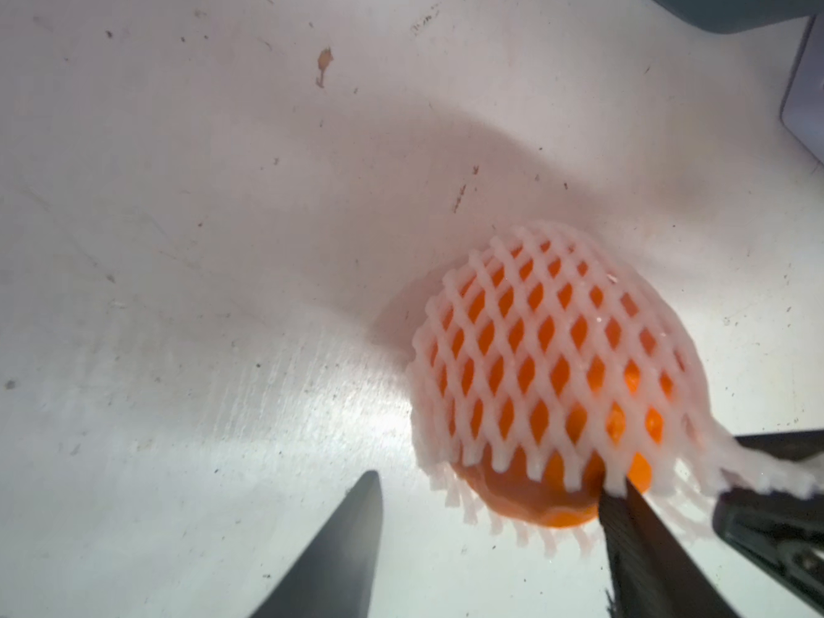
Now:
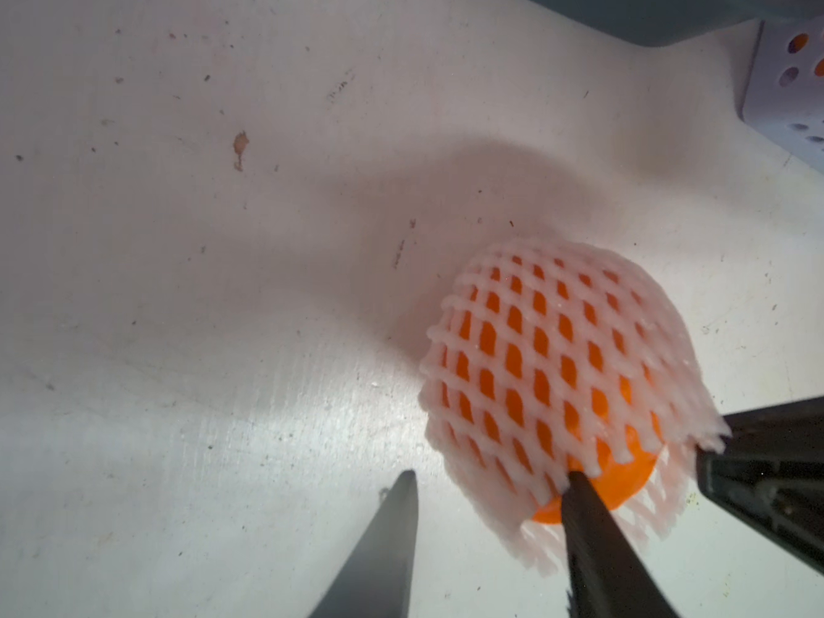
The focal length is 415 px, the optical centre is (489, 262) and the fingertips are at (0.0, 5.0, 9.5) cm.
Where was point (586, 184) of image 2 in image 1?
[636, 159]
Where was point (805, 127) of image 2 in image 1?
out of view
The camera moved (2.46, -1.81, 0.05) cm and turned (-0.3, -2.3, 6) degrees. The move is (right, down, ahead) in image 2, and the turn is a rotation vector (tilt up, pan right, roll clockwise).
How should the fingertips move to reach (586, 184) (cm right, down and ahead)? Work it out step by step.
Match in image 1: (636, 159)
Lens distortion: small
Corrected for the turn = (636, 159) rotated by (0.3, 2.3, -6) degrees = (643, 139)
Shift in x = 643 - 586 = 57 px
Pixels from centre = 643 - 489 = 154 px
Depth = (focal length * move right - pixels from centre * move ahead) / shift = (415 * 2.46 - 154 * 0.05) / 57 = (1020.9 - 7.7) / 57 = 1013.2 / 57 = 17.8 cm
Right of the camera ~ 4.2 cm
Down from the camera ~ -3.1 cm
From the fingertips = (right, down, depth) - fingertips = (4.2, -3.1, 17.8) - (0.0, 5.0, 9.5) = (4.2, -8.1, 8.3) cm
Between the fingers? no
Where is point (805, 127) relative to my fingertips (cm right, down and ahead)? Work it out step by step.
Match in image 1: out of view, so can't triangulate
Depth ~ 19.0 cm
Right of the camera ~ 14.5 cm
Down from the camera ~ -5.8 cm
From the fingertips = (right, down, depth) - fingertips = (14.5, -5.8, 19.0) - (0.0, 5.0, 9.5) = (14.5, -10.8, 9.5) cm
Between the fingers? no
